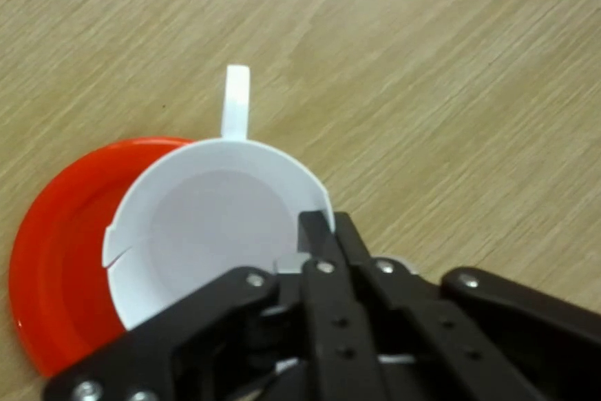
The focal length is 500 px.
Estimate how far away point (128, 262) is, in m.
0.181
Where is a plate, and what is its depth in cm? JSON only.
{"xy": [49, 265], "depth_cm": 23.8}
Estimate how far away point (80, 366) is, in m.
0.091
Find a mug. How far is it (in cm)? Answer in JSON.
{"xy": [217, 224], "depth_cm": 18.4}
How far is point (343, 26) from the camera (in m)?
0.264
